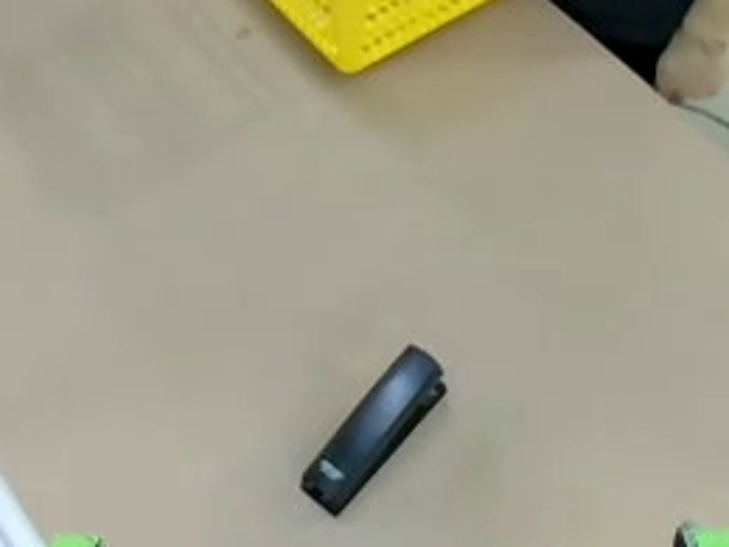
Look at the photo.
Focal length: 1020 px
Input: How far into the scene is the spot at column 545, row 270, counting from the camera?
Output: 744 mm.
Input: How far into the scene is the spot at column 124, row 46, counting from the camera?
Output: 846 mm.
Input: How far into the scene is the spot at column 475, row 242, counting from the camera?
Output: 754 mm.
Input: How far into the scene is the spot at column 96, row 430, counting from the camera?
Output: 681 mm.
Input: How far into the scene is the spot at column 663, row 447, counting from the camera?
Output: 677 mm.
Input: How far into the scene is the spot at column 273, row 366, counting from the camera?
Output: 706 mm.
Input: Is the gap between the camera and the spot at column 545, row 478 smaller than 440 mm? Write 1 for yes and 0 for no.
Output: 0
